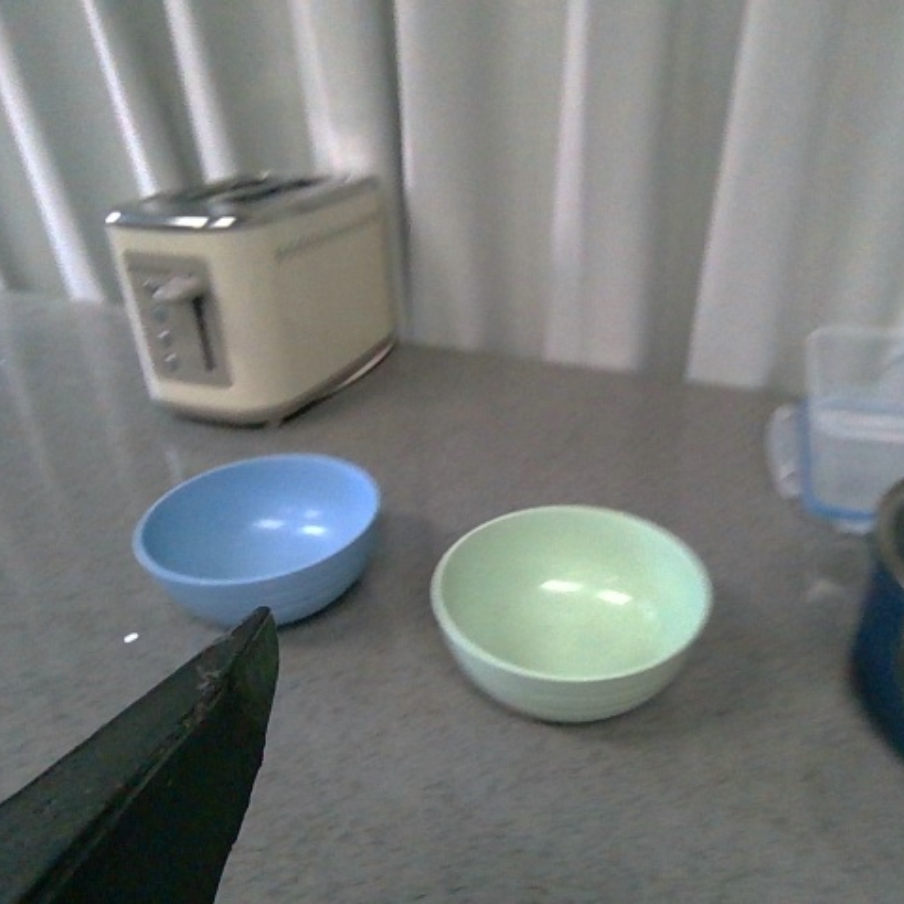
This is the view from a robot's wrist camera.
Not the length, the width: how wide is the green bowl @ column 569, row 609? Best guess: 13 centimetres.
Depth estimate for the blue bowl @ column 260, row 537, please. It's roughly 48 centimetres from the lens.
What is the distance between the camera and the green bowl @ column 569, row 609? I'd say 42 centimetres.
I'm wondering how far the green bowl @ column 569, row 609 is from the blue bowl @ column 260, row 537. I get 21 centimetres.
